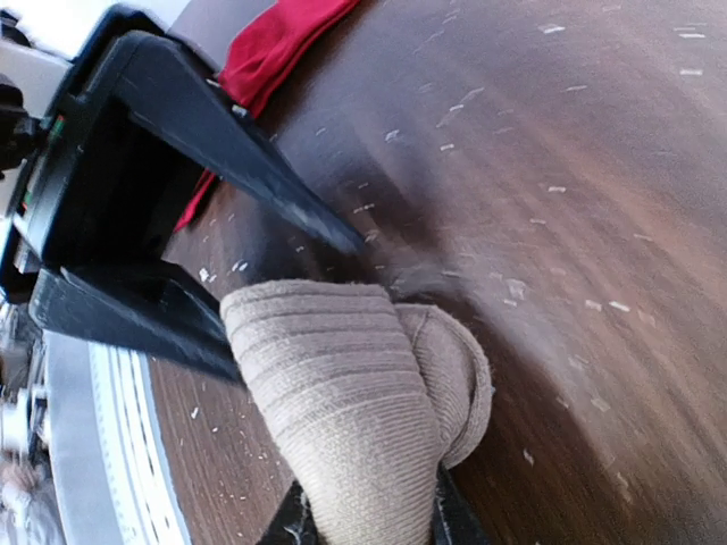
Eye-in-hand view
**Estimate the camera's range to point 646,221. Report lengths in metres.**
About 0.081 metres.

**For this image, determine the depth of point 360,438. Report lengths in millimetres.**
About 72 millimetres.

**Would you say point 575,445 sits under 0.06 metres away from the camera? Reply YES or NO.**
NO.

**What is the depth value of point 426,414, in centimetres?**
About 8.1 centimetres.

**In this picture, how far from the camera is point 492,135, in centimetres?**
About 11.2 centimetres.

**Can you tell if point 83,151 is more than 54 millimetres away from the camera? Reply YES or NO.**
YES.

